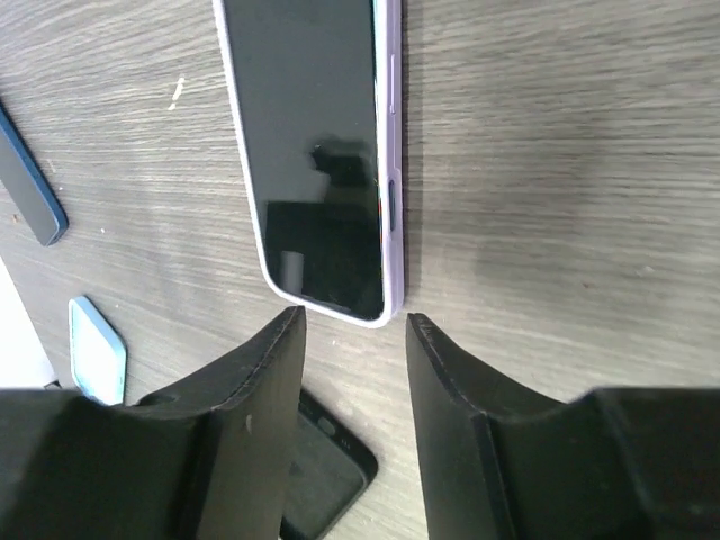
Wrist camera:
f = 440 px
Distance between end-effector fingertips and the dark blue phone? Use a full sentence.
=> From the fingertips, the distance to the dark blue phone comes to 34.9 centimeters.
